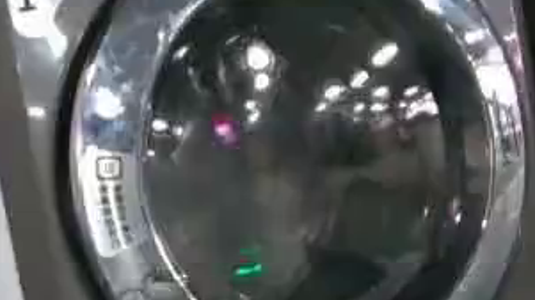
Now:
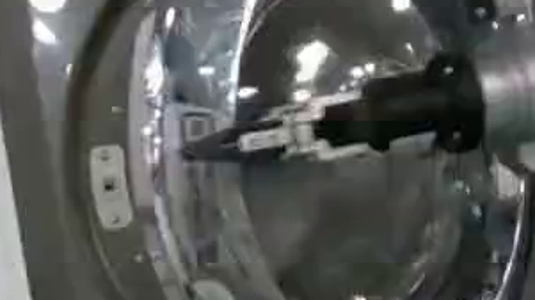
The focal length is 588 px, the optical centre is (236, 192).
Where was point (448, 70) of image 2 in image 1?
moved
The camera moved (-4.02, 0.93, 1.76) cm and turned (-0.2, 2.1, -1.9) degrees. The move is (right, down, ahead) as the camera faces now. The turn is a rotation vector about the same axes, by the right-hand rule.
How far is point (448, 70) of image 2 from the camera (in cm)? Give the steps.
Same point in image 1: it moved, so can't triangulate
Estimated depth ≈ 36.2 cm
